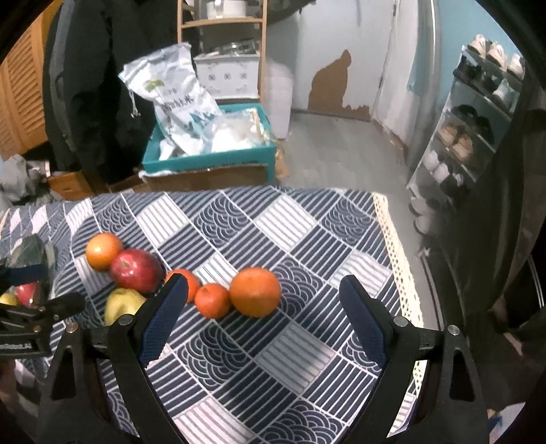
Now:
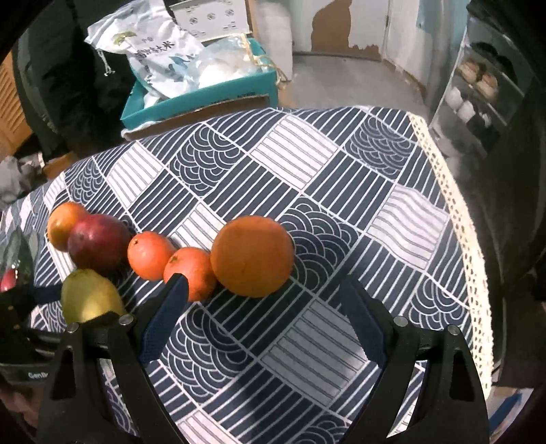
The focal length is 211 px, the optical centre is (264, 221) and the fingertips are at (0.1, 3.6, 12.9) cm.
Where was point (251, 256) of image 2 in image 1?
[254, 290]
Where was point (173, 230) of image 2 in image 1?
[195, 269]
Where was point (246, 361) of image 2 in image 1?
[246, 360]
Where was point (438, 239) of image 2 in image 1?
[381, 287]
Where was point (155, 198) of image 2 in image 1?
[181, 244]
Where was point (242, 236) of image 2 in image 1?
[248, 277]
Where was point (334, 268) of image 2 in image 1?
[306, 303]
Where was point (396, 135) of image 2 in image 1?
[360, 212]
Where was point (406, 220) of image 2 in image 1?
[358, 274]
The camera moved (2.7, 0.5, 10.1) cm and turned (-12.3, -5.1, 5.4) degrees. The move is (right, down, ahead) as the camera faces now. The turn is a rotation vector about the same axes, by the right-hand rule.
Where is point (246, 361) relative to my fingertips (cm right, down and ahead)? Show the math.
In image 1: (246, 360)
Lens distortion: too large to triangulate
Estimated depth ≈ 14.5 cm
Right of the camera ≈ -1.4 cm
Down from the camera ≈ 11.5 cm
Offset = (right, down, depth) - fingertips = (-1.4, 11.5, 14.5) - (0.1, 3.6, 12.9) = (-1.5, 7.9, 1.6) cm
Between the fingers? no
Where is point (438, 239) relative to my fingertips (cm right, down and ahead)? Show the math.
In image 1: (381, 287)
Lens distortion: too large to triangulate
Estimated depth ≈ 15.1 cm
Right of the camera ≈ 16.8 cm
Down from the camera ≈ 1.8 cm
Offset = (right, down, depth) - fingertips = (16.8, 1.8, 15.1) - (0.1, 3.6, 12.9) = (16.7, -1.8, 2.2) cm
Between the fingers? no
